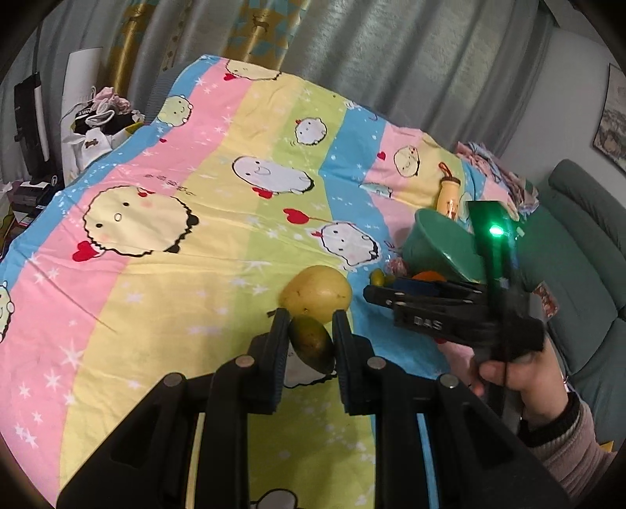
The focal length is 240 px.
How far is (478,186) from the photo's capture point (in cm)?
68.6

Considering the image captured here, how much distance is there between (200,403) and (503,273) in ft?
0.59

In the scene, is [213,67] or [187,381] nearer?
[187,381]

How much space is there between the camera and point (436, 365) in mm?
230

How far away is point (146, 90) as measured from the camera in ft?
1.80

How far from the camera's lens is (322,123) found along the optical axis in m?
0.52

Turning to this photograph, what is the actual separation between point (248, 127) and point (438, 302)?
1.728ft

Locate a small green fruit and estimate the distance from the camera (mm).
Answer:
[311,345], 107 mm

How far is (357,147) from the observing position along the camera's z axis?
0.56 meters

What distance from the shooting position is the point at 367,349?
8.9 cm

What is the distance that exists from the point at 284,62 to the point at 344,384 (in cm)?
105.4

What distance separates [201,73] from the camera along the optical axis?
40.4cm

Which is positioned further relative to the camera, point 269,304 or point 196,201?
point 196,201

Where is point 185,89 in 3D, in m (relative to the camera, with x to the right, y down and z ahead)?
(-0.300, -0.389, 0.401)

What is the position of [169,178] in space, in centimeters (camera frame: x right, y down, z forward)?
(-22.3, -11.9, 30.8)

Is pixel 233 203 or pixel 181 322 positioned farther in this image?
pixel 233 203

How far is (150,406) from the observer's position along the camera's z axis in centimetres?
4.9

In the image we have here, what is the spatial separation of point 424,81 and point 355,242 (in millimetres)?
1021

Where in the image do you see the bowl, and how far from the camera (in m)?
[438,251], 0.284 m
